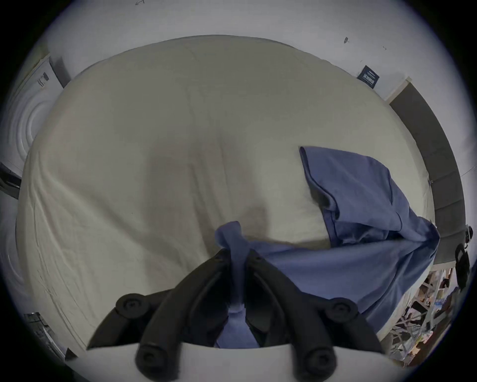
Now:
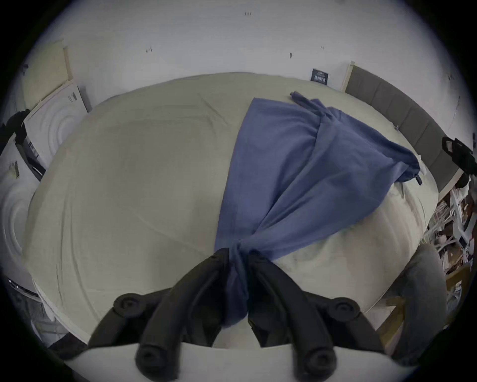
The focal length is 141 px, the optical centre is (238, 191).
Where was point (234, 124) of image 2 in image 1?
hidden
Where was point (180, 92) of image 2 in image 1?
[158, 78]
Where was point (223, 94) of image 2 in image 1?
[242, 104]
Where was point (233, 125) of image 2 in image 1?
hidden
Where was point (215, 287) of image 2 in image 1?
on the gripper
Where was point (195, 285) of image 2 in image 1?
on the gripper
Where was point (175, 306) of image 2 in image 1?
on the gripper
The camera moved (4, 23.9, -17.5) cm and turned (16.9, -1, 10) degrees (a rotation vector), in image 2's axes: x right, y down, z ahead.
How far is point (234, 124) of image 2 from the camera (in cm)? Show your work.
Match in image 1: hidden, so can't triangulate
Depth ≈ 25.8 cm
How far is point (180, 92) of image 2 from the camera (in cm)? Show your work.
Match in image 1: (158, 78)
Lens distortion: too large to triangulate
Depth ≈ 40.1 cm
